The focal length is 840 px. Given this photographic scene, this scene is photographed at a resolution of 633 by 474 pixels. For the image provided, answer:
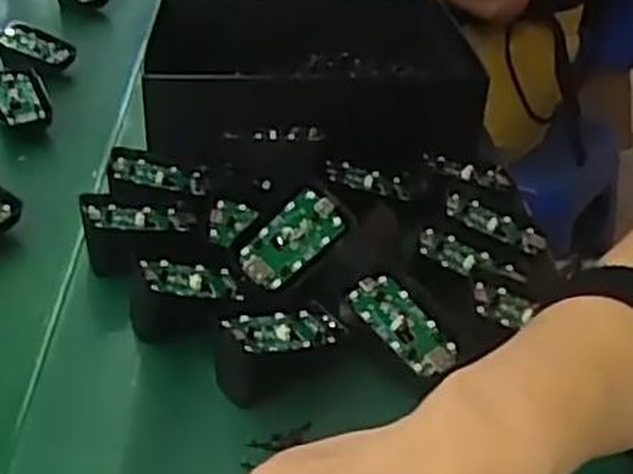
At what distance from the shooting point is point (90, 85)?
766 millimetres

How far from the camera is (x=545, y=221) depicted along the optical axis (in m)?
1.19

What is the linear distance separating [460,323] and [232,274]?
0.419 feet

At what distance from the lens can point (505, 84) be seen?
3.555 ft

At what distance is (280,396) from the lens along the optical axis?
0.42 m

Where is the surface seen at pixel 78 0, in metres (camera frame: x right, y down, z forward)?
(-0.249, -0.248, 0.875)

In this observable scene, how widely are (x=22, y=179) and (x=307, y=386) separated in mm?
304

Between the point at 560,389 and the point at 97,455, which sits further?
the point at 97,455

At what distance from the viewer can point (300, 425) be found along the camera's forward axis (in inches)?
15.97

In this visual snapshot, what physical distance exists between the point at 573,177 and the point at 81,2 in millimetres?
703

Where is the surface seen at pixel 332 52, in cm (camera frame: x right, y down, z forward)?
(1.3, -15.1, 68.8)

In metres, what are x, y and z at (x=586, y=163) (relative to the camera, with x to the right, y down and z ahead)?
(0.381, -0.104, 1.202)

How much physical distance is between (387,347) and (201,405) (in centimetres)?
9.7

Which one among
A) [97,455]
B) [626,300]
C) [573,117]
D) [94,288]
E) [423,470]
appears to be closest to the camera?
[423,470]

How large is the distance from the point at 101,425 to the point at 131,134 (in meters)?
0.30

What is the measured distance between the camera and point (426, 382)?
1.365 feet

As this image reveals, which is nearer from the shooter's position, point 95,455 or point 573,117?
point 95,455

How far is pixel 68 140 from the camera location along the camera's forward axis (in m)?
0.68

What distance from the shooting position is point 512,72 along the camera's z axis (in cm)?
107.3

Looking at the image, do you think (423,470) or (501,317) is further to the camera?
(501,317)

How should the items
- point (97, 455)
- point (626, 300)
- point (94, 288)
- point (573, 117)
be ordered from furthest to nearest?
point (573, 117)
point (94, 288)
point (97, 455)
point (626, 300)

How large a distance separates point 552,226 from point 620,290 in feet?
2.97

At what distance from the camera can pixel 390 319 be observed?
0.43 metres
